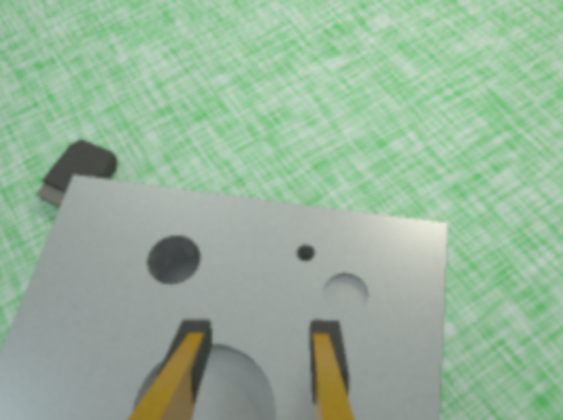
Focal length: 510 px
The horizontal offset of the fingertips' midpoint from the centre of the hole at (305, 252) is 4.5 centimeters.
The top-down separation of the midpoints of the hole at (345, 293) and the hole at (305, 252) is 2.3 centimeters.
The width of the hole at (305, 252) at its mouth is 0.7 centimeters.
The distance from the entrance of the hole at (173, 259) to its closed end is 2.1 centimeters.
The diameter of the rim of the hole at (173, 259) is 2.2 centimeters.
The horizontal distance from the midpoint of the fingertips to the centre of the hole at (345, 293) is 3.8 centimeters.
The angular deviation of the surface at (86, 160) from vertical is 89°.
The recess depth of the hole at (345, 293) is 0.3 centimeters.
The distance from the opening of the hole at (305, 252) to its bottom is 1.0 centimeters.
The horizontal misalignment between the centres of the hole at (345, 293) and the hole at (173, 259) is 7.0 centimeters.
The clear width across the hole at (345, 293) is 1.7 centimeters.
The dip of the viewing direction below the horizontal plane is 61°.
